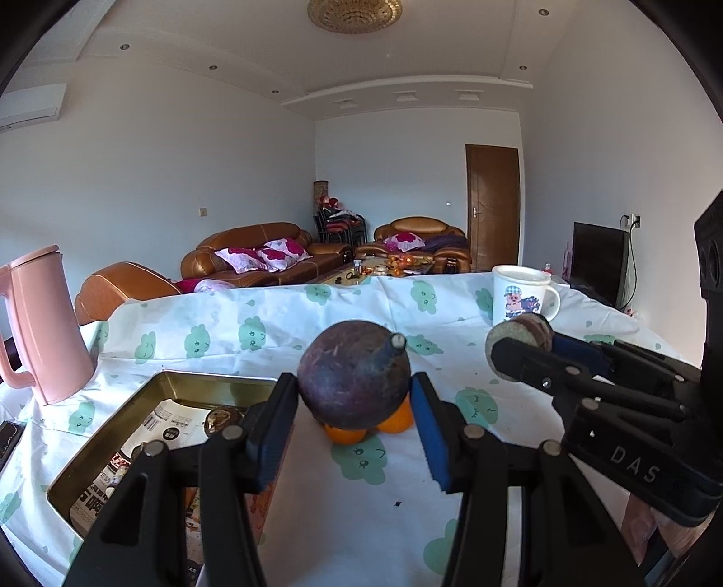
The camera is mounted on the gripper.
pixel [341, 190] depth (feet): 14.9
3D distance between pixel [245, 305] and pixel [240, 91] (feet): 12.5
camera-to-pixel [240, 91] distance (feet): 8.4
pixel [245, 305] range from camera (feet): 1.4
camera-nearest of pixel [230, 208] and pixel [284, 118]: pixel [230, 208]
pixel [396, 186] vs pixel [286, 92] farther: pixel [396, 186]
